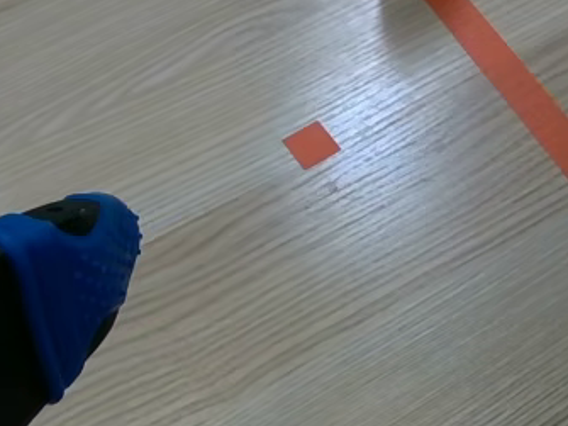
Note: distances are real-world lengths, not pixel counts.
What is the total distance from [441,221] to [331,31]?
0.383 ft

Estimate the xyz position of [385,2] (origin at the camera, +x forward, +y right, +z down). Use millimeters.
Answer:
(341, 53, -110)

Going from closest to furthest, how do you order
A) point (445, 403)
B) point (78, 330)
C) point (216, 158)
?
point (78, 330), point (445, 403), point (216, 158)

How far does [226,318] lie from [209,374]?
2.4 cm

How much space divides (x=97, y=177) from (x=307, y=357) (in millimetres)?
133

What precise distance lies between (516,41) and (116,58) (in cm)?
20.4

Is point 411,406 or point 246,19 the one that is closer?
point 411,406

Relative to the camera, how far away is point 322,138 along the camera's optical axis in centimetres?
31.7

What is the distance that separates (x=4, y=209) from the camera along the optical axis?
0.33 meters

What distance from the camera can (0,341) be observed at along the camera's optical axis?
8.7cm

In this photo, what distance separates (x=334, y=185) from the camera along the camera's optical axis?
0.31 metres

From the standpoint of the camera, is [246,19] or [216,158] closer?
[216,158]

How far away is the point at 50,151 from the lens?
33.5 cm

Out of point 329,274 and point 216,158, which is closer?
point 329,274

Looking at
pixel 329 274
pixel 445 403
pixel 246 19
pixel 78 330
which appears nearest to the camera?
pixel 78 330

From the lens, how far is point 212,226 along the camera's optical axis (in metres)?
0.31

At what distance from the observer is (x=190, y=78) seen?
340mm

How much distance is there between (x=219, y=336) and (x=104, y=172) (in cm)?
10.0

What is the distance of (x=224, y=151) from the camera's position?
0.32 meters

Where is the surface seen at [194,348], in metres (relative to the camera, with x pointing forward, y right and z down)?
(0.289, -0.037, 0.057)

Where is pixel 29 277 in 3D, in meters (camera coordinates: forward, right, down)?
(0.089, -0.032, 0.008)

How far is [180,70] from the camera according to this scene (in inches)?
13.47

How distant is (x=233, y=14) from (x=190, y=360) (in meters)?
0.18
